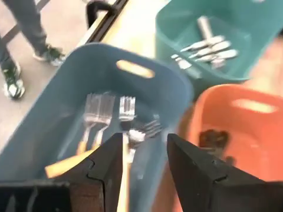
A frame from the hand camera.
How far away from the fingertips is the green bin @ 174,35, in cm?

38cm.

